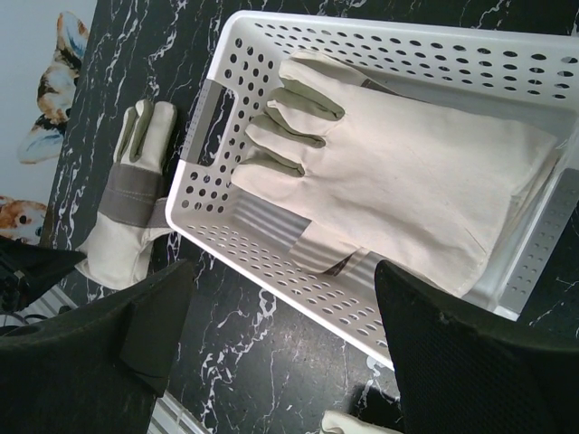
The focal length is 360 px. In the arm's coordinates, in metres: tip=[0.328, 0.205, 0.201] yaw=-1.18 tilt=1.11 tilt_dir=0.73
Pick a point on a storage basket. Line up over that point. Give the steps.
Storage basket: pixel (210, 181)
Where the gripper would land: (406, 270)
Offset right in the image ≈ -0.180 m
Offset up in the image ≈ 0.090 m
Image right, in the arm's axes = (cos(yaw), sin(yaw)) = (cos(-1.18), sin(-1.18)) = (0.381, -0.925)
Image up, in the arm's axes = (-sin(yaw), cos(yaw)) = (0.925, 0.381)
Move = offset right × image right + offset up × image up = -0.180 × (0.381, -0.925) + 0.090 × (0.925, 0.381) = (0.015, 0.201) m
Target = tip + move = (0.328, 0.205) + (0.015, 0.201) = (0.343, 0.406) m
Length of the move = √(0.015² + 0.201²) = 0.202 m
Lined up before the move (within 0.02 m)? 0.202 ≥ 0.02, so no
